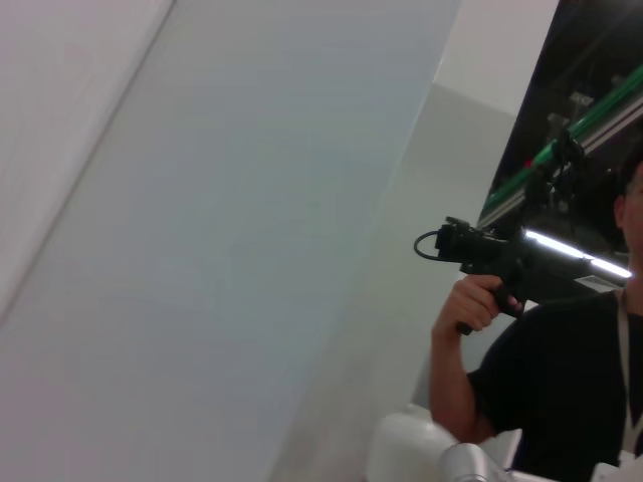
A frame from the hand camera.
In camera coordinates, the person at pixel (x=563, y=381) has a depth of 882 millimetres.
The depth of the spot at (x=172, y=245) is 769 millimetres.
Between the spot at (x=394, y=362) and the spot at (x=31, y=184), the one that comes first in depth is the spot at (x=31, y=184).
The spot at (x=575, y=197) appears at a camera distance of 1012 millimetres.
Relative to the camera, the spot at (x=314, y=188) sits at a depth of 791 millimetres.
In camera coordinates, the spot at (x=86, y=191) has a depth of 766 millimetres.
